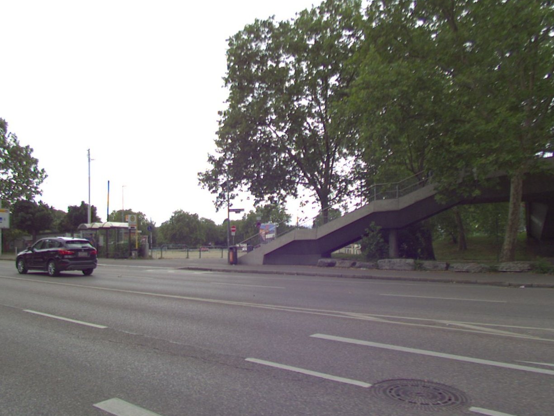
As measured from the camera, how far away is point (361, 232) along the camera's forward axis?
83.2 feet

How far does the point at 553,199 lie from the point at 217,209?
2007 cm

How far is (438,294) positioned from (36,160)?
4715 centimetres

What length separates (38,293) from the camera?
11.3 metres

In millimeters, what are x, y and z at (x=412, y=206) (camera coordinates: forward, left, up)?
(24142, -6937, 52)

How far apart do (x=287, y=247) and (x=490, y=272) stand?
10395 mm

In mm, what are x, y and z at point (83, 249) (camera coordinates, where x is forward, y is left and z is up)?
(16682, 7431, -1531)

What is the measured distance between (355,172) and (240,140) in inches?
391

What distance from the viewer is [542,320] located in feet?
26.2

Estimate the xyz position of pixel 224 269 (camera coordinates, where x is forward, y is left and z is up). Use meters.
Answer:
(23.00, 2.69, -3.08)

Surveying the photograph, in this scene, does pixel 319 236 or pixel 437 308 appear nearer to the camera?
pixel 437 308

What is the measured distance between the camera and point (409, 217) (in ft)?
80.7

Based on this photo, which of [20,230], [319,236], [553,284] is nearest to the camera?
[553,284]

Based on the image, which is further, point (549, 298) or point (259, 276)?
point (259, 276)

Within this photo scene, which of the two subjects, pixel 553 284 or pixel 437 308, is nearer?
pixel 437 308

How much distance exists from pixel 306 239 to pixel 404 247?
9.43 meters

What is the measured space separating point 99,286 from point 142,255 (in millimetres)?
20777

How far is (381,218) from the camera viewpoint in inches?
979

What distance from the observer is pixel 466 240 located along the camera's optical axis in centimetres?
5044

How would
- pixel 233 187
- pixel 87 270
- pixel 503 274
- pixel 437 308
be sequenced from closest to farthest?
pixel 437 308 < pixel 87 270 < pixel 503 274 < pixel 233 187

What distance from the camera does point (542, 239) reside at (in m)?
49.7

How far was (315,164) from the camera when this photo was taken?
35181mm

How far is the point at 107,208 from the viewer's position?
38280mm
